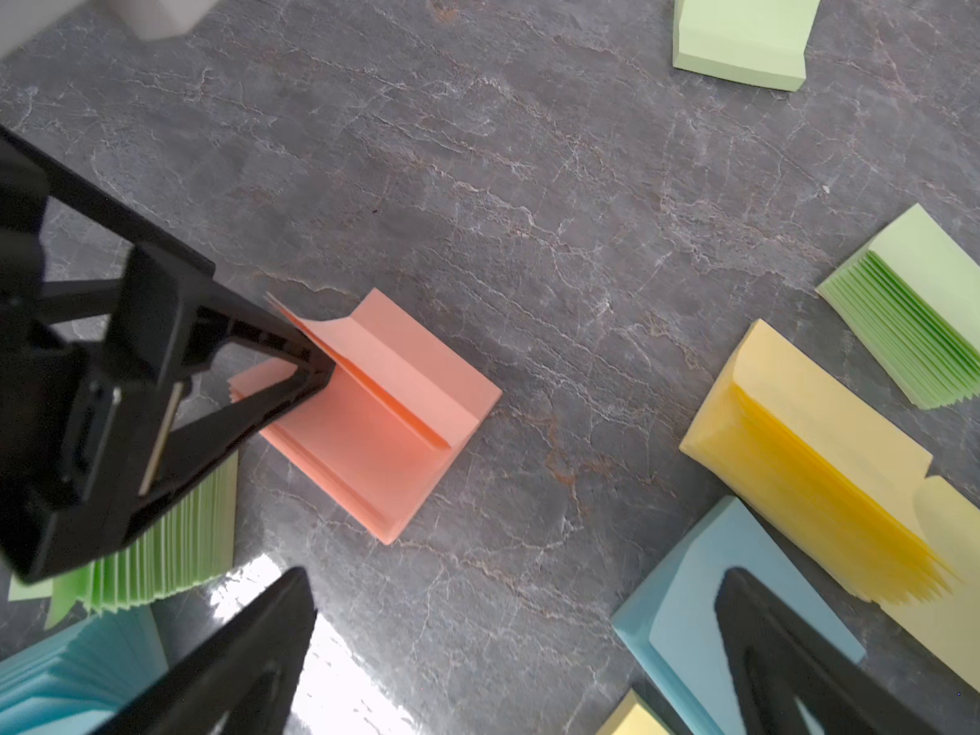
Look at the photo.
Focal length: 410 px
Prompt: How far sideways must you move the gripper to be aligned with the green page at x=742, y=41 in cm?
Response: Right 13.5 cm

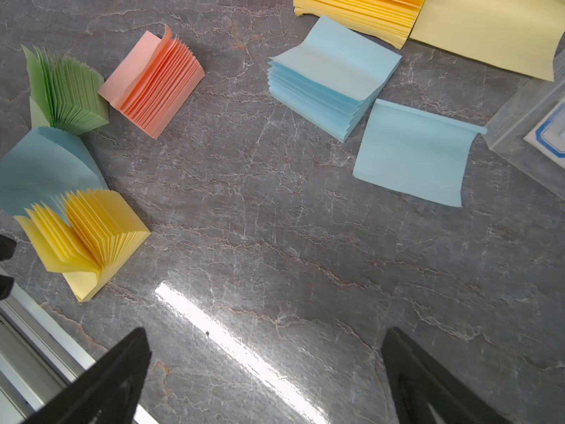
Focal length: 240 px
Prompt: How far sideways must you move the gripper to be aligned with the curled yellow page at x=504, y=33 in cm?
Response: Right 19.4 cm

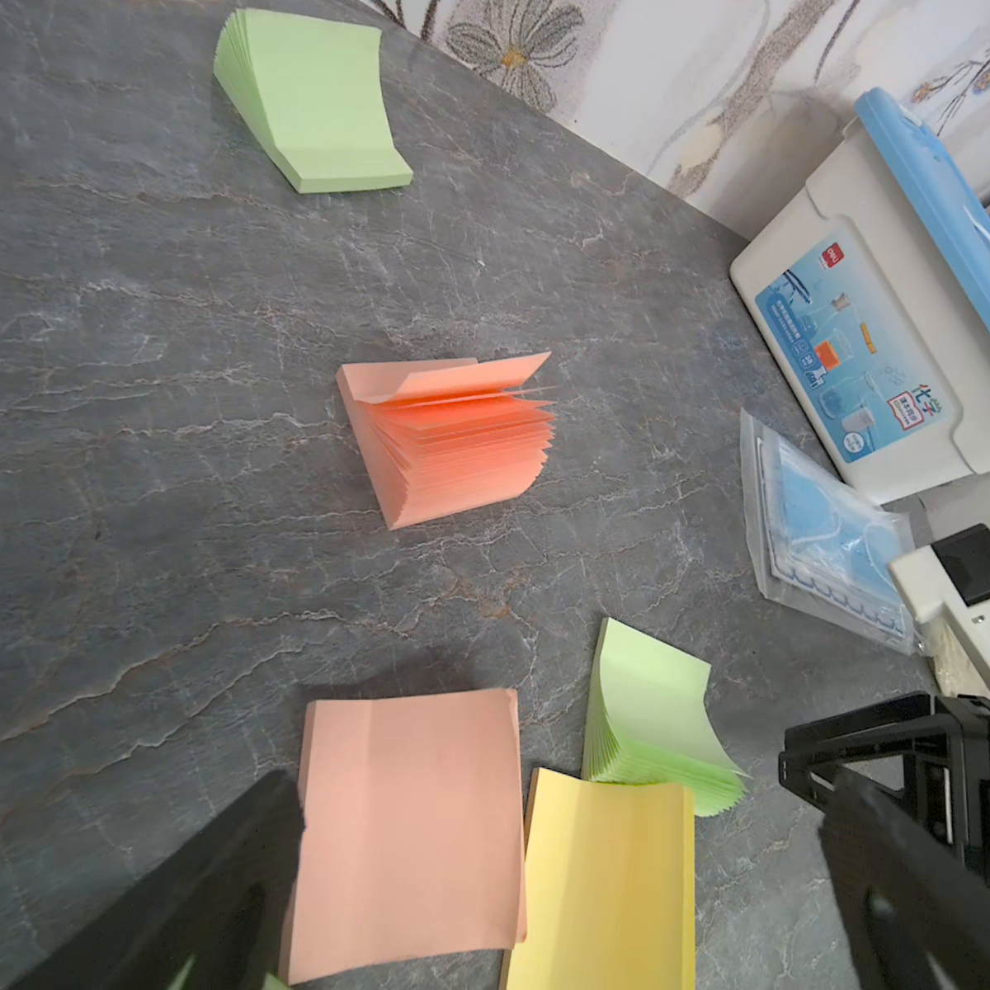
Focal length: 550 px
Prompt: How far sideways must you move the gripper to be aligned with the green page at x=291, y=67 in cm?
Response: Left 13.4 cm

